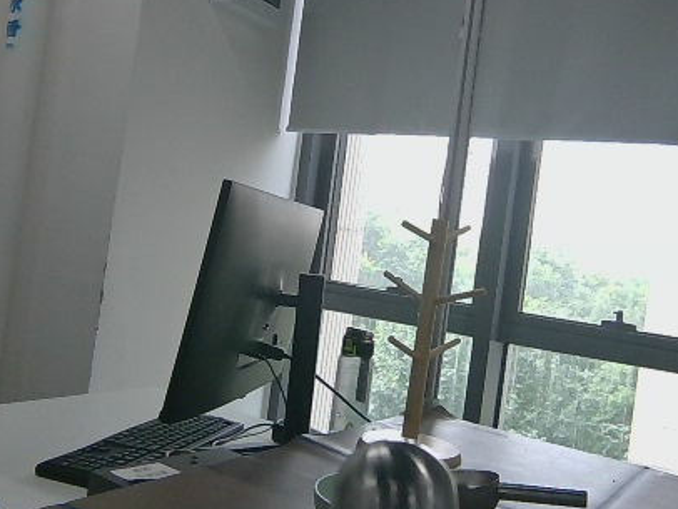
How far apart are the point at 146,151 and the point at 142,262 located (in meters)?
0.36

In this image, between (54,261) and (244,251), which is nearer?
(244,251)

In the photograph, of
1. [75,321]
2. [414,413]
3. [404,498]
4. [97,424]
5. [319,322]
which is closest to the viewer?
[404,498]

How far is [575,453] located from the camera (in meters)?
1.26

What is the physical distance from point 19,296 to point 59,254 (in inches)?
8.68

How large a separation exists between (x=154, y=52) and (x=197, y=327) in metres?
1.65

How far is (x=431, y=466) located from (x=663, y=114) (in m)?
2.47

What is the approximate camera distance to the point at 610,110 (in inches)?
96.80

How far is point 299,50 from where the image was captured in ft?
9.98

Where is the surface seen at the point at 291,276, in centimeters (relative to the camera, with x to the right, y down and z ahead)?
(-8.1, 3.7, 132.8)

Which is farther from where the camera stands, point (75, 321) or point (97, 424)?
point (75, 321)

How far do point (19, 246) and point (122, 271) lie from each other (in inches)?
15.65

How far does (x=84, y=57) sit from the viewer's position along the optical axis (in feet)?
8.03

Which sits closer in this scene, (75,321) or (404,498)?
(404,498)

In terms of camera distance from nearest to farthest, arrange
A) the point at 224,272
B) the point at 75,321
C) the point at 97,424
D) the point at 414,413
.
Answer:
the point at 224,272
the point at 414,413
the point at 97,424
the point at 75,321

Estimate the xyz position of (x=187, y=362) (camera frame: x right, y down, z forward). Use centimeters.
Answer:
(-19.2, 13.8, 99.5)

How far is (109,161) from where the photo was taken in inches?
93.59

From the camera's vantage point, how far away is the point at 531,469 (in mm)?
1134

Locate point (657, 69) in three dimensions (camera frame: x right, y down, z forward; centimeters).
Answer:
(98.9, -57.6, 239.6)

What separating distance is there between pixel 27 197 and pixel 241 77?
0.85 metres

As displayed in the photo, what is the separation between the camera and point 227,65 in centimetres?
273.5

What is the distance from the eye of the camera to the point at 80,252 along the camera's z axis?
241.7 centimetres

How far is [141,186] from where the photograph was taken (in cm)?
245.0
